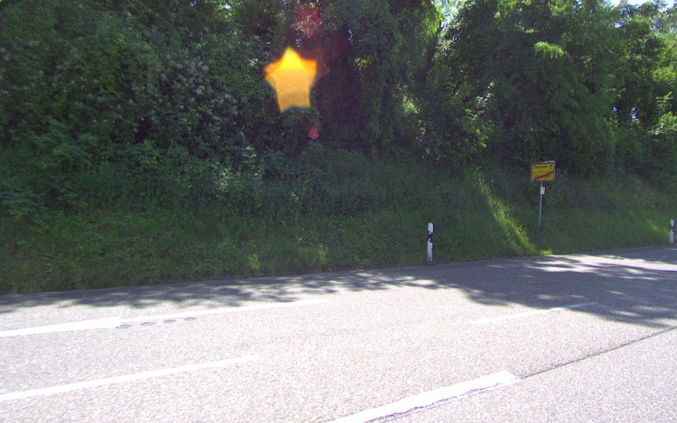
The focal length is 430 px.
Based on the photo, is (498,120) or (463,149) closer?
(463,149)

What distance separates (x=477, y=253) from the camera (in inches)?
528

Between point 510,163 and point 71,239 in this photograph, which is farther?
point 510,163

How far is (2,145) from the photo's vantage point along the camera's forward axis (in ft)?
33.0

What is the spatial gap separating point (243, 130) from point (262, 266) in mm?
5057

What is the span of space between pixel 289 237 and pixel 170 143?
403 centimetres

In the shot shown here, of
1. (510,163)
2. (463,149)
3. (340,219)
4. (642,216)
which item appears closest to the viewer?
(340,219)

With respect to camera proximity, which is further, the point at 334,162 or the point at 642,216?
the point at 642,216

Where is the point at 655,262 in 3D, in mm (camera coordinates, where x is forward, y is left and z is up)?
(12672, -8903, -1380)

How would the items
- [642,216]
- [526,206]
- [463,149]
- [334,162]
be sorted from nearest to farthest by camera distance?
[334,162] < [463,149] < [526,206] < [642,216]

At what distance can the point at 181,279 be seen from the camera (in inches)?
343

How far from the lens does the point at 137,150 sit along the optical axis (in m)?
10.6

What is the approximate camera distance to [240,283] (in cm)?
894

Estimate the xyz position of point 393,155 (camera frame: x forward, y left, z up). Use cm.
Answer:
(1662, -207, 207)

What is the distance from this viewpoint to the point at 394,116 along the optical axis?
644 inches

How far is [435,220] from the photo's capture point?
13654 mm

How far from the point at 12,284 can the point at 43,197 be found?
2.17 m

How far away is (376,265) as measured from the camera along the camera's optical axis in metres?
11.4

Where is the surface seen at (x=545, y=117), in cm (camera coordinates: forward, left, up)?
(1986, -924, 405)

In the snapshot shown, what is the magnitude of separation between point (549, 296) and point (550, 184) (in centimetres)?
1227

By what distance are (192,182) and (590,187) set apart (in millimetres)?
18902

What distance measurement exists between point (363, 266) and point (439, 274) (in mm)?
1795

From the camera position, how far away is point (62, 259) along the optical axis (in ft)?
26.5
